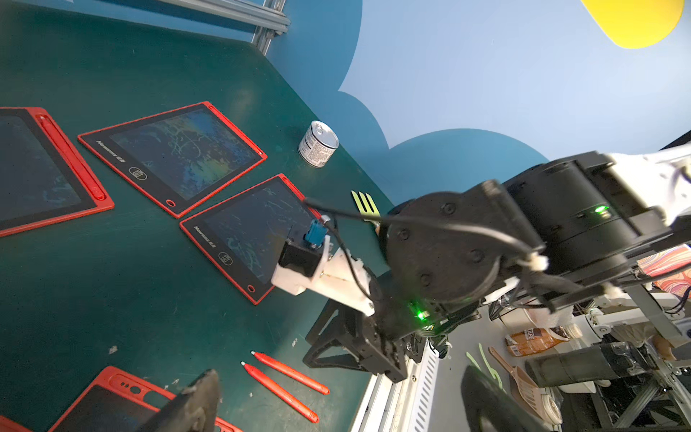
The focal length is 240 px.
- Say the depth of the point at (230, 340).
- approx. 284mm
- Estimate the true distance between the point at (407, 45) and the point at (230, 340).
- approx. 653mm
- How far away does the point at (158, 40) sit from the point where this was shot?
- approx. 449mm
